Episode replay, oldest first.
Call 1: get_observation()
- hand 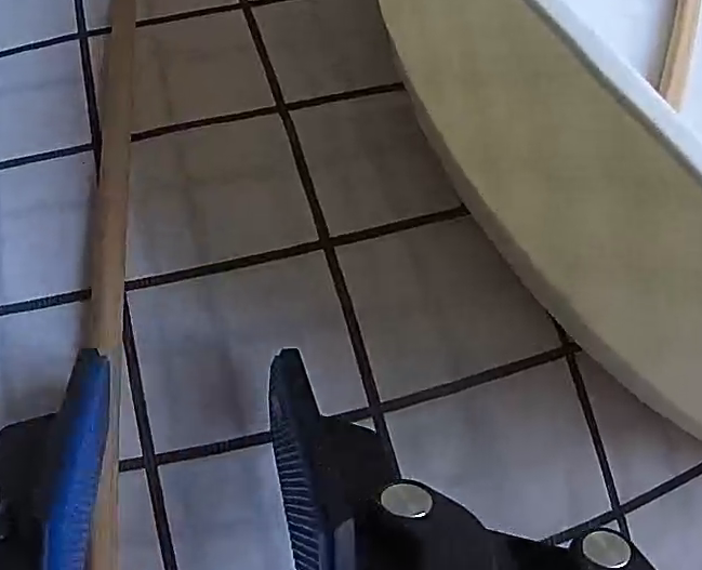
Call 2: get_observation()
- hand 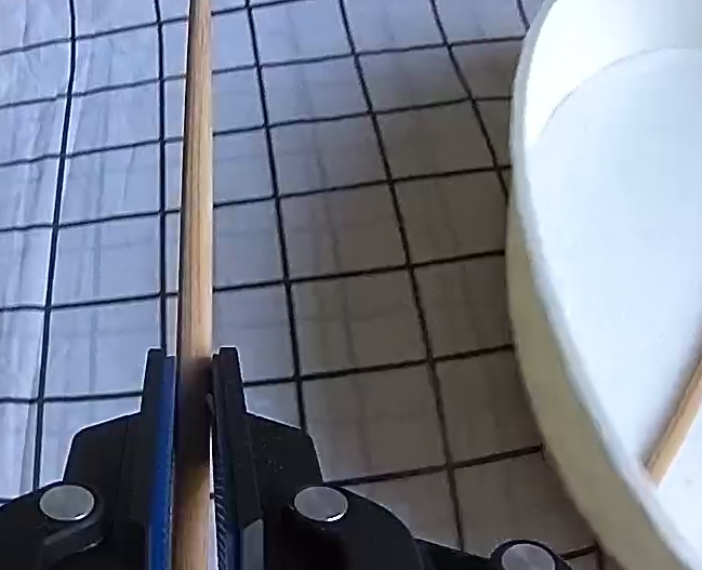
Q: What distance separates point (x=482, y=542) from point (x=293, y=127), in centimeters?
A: around 18.8 cm
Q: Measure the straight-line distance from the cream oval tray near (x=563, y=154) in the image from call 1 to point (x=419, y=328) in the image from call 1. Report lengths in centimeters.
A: around 6.1 cm
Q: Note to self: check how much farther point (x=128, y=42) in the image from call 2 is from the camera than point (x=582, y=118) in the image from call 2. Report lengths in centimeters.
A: around 5.2 cm
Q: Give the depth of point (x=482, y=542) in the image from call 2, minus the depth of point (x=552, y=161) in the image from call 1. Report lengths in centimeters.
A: 10.8 cm
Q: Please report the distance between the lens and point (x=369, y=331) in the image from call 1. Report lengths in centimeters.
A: around 14.5 cm
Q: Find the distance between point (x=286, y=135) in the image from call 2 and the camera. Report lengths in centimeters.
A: around 28.6 cm
